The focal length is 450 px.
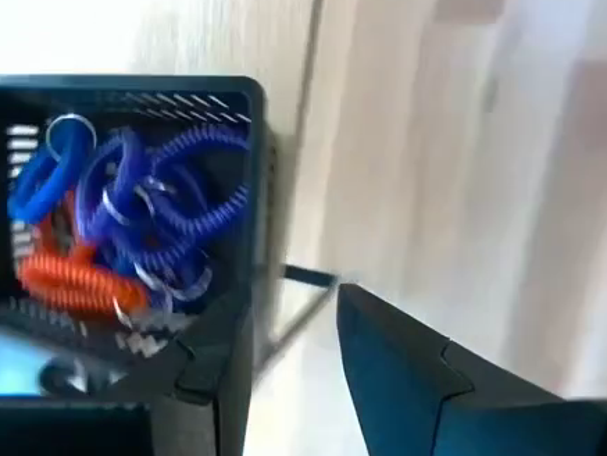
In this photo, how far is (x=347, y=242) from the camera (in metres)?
0.337

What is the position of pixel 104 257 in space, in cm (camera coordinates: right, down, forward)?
(-8.7, 1.3, 18.8)

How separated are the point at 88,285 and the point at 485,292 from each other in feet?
0.821

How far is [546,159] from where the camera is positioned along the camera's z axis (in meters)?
0.292

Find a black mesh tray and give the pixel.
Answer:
[107, 200]

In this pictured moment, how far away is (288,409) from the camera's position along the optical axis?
1.223 feet

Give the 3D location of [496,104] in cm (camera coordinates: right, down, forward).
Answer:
(11.9, -7.7, 29.5)

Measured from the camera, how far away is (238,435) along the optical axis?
0.080m

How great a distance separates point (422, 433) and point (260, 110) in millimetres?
106

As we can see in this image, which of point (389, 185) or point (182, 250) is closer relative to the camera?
point (182, 250)

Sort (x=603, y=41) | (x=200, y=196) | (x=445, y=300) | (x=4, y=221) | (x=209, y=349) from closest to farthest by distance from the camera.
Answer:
1. (x=209, y=349)
2. (x=200, y=196)
3. (x=4, y=221)
4. (x=603, y=41)
5. (x=445, y=300)

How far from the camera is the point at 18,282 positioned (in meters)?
0.212

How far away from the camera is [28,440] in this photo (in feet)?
0.109

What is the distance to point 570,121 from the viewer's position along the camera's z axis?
286mm

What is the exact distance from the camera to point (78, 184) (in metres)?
0.192

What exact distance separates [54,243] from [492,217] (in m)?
0.261

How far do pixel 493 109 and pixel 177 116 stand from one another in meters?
0.208

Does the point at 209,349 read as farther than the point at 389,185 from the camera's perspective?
No
